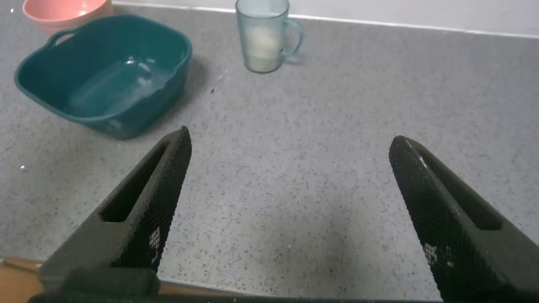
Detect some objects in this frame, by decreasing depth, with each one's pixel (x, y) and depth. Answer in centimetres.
teal plastic basin: [115, 76], 44.1 cm
clear glass mug: [263, 24], 39.8 cm

